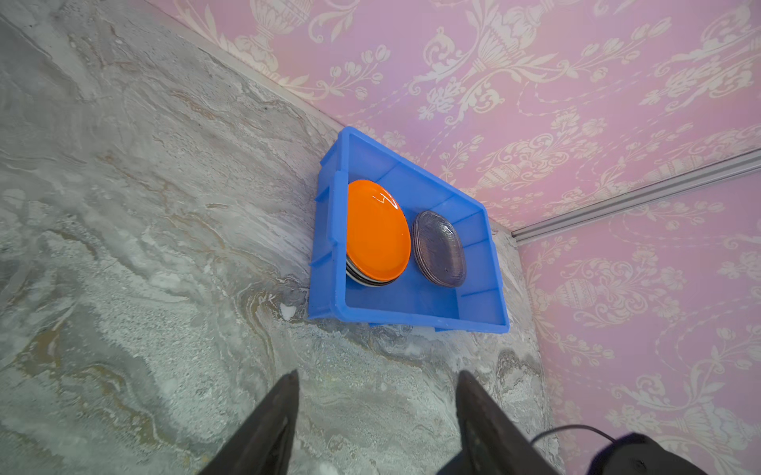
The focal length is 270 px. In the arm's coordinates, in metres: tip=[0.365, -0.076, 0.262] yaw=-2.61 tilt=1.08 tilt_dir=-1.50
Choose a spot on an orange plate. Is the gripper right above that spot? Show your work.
Orange plate: at (377, 230)
Going straight down, the gripper lands at: (214, 377)
Error right in the picture ~ 0.179 m
Error up in the picture ~ 0.193 m
Picture right, in the arm's axes = (cos(yaw), sin(yaw)) = (cos(-2.61), sin(-2.61)) = (-0.862, -0.507)
Picture up, in the arm's axes = (-sin(yaw), cos(yaw)) = (0.507, -0.862)
Move = error right * picture right + error up * picture up = 0.179 * (-0.862, -0.507) + 0.193 * (0.507, -0.862) = (-0.056, -0.257) m
Target = tip + move = (0.365, -0.076) + (-0.056, -0.257) = (0.309, -0.333) m
Length of the move = sqrt((-0.056)**2 + (-0.257)**2) = 0.263 m
Lined up (within 0.02 m)? 0.263 >= 0.02, so no
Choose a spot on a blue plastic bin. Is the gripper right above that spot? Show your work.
Blue plastic bin: at (420, 306)
Going straight down, the gripper lands at: (214, 377)
Error right in the picture ~ 0.305 m
Error up in the picture ~ 0.100 m
Picture right, in the arm's axes = (cos(yaw), sin(yaw)) = (cos(-2.61), sin(-2.61)) = (-0.862, -0.507)
Picture up, in the arm's axes = (-sin(yaw), cos(yaw)) = (0.507, -0.862)
Move = error right * picture right + error up * picture up = 0.305 * (-0.862, -0.507) + 0.100 * (0.507, -0.862) = (-0.212, -0.241) m
Target = tip + move = (0.365, -0.076) + (-0.212, -0.241) = (0.153, -0.317) m
Length of the move = sqrt((-0.212)**2 + (-0.241)**2) = 0.321 m
Lined up (within 0.02 m)? 0.321 >= 0.02, so no
